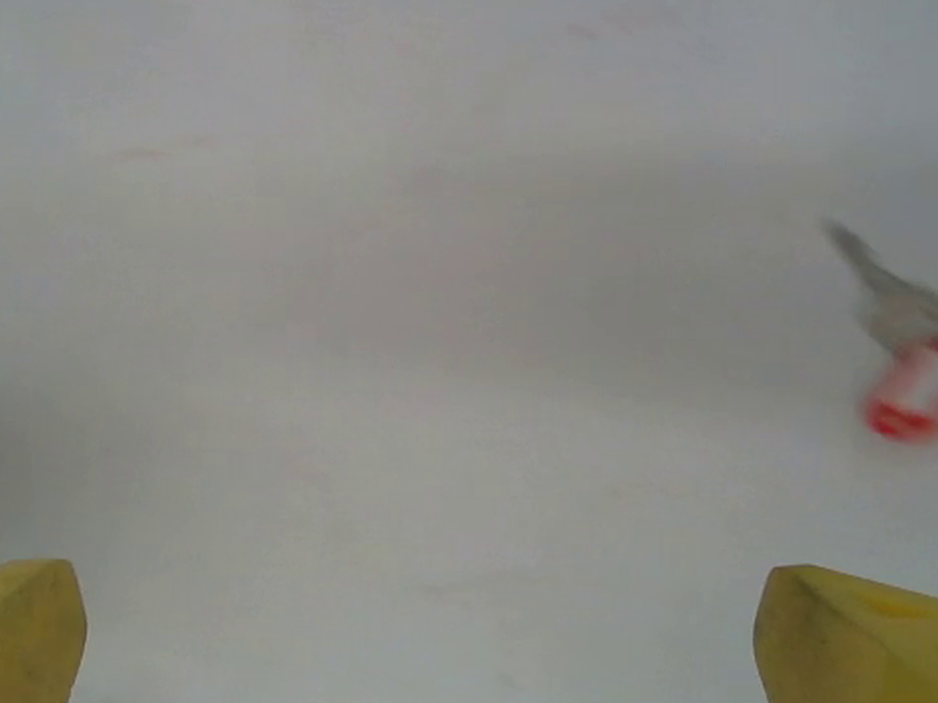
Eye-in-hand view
The red-headed key at (921, 384) lies ahead of the gripper tips, along the gripper axis, by 15.5 cm.
The red-headed key at (921, 384) lies to the gripper's right.
